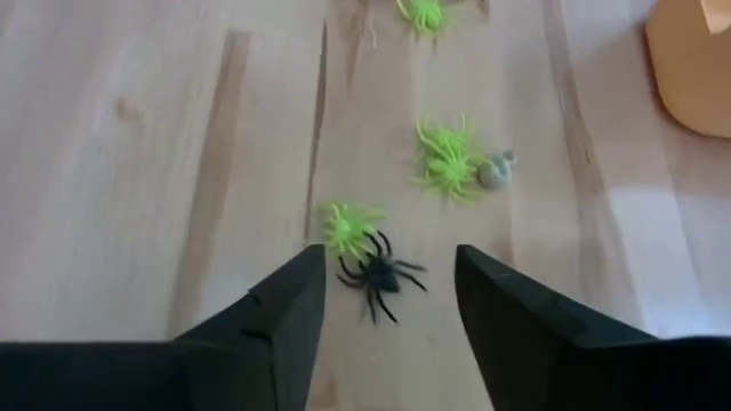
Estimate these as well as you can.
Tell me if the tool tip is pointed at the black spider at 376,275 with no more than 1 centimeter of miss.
No
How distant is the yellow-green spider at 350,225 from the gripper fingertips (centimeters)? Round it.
4 centimeters
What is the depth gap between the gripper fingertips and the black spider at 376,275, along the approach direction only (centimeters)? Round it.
3 centimeters
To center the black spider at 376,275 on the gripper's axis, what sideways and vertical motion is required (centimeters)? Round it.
1 centimeter left, then 2 centimeters down
